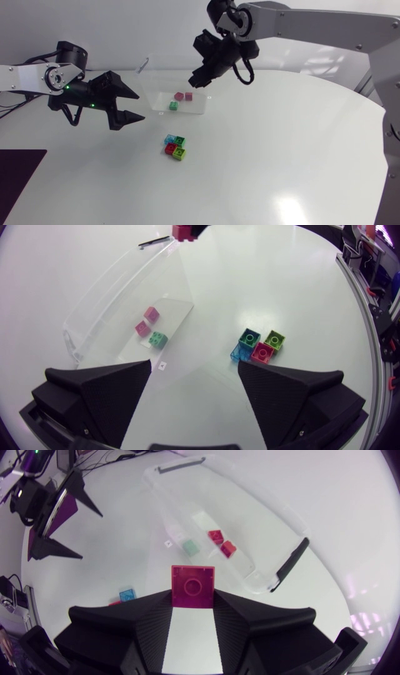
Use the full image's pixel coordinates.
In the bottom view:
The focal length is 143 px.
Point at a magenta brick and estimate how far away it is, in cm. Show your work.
Pixel: (192, 589)
Edges: (191, 607), (193, 565)
Size in pixels = √((193 − 191)² + (607 − 565)²) = 42 px
Actual size ≈ 3.1 cm
Depth = focal length × actual size ÷ size in pixels = 143 × 3.1 ÷ 42 = 10.6 cm
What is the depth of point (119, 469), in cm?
53.7
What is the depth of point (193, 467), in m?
0.281
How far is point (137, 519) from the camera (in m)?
0.387
